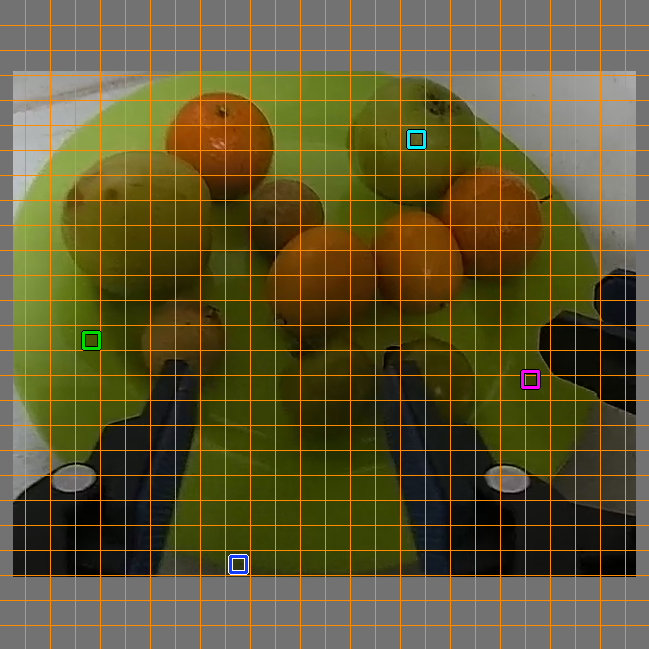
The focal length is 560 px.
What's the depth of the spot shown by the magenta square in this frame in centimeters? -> approximately 18.0 centimetres
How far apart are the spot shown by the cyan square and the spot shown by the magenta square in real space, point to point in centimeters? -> approximately 9.4 centimetres
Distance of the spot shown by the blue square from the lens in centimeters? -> approximately 13.4 centimetres
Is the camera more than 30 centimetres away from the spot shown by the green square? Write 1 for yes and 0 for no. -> 0
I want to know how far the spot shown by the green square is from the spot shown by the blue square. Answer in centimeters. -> approximately 8.2 centimetres
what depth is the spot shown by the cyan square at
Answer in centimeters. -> approximately 19.1 centimetres
